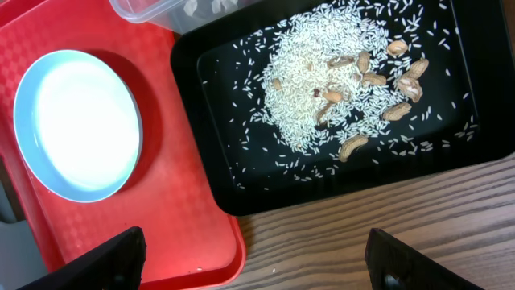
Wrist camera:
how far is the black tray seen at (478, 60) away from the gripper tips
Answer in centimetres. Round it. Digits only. 25
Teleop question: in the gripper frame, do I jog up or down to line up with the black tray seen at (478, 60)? up
